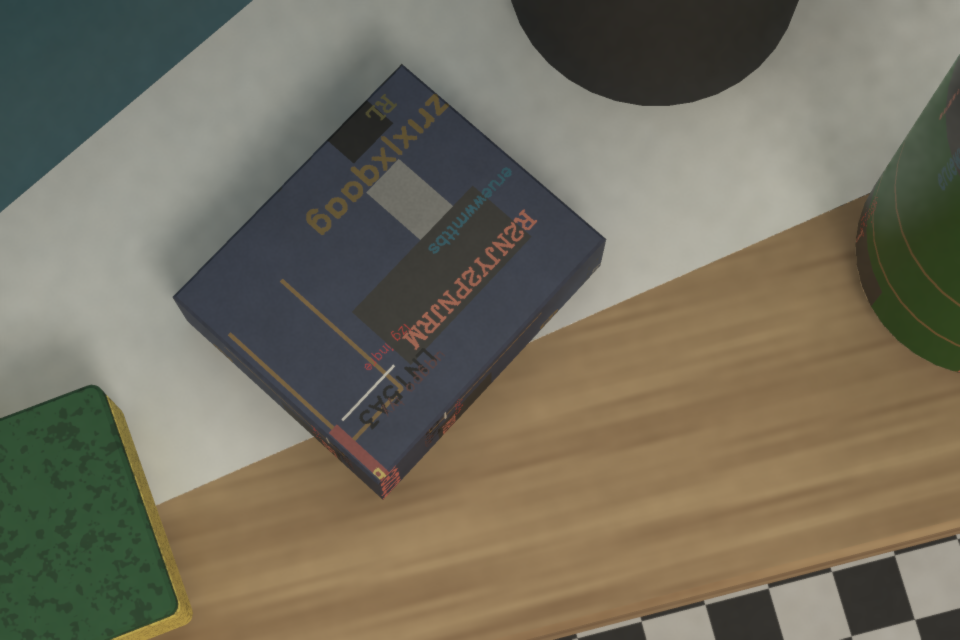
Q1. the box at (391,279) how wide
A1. 86 mm

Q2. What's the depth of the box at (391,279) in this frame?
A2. 464 mm

